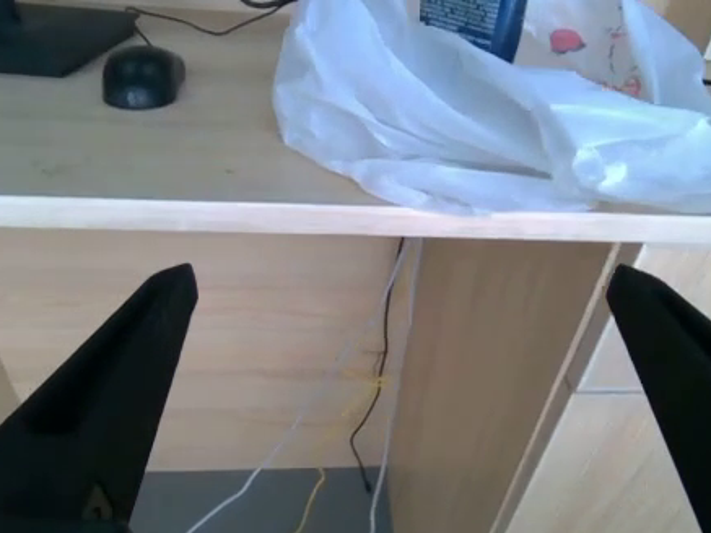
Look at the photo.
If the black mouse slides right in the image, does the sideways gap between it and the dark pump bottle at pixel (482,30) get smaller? yes
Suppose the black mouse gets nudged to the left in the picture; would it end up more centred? no
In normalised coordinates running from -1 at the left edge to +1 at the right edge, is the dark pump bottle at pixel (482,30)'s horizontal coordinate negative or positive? positive
